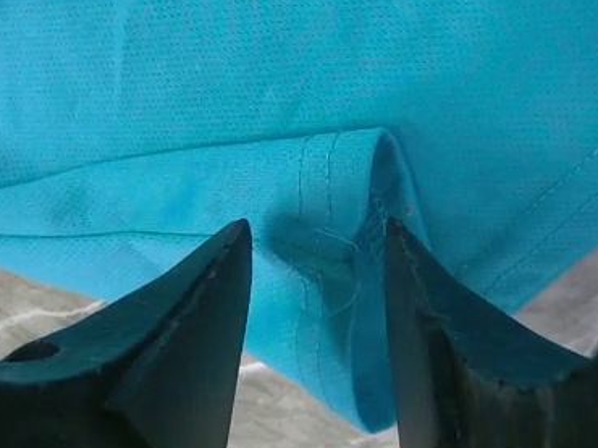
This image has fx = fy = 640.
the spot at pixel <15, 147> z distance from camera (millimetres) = 182
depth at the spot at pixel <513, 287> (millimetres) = 166
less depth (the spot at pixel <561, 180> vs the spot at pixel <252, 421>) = spot at pixel <561, 180>
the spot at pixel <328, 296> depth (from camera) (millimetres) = 158
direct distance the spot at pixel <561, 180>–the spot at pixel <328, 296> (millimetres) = 62
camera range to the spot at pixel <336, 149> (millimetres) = 147
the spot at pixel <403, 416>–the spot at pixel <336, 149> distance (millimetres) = 64
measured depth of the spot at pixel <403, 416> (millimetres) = 105
